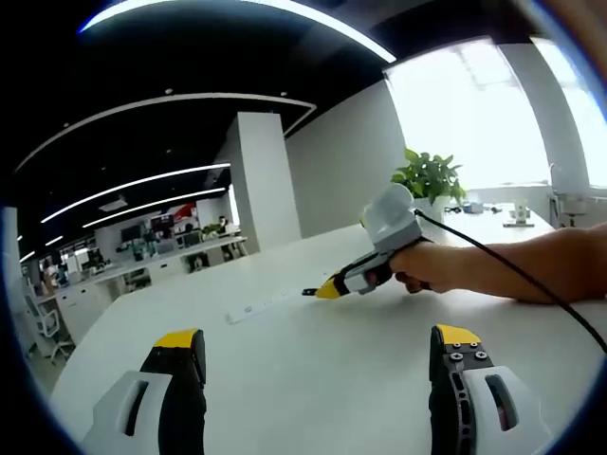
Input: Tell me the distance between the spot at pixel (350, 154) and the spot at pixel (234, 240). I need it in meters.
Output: 1.992 metres
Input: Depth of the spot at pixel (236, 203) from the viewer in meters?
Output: 2.882 metres
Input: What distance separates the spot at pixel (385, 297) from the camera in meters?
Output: 0.307 metres
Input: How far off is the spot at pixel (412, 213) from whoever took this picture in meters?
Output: 0.224 metres
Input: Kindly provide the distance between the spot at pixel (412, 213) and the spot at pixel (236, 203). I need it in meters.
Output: 2.998 metres
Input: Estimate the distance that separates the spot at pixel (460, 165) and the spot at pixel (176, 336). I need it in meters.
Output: 1.011 metres
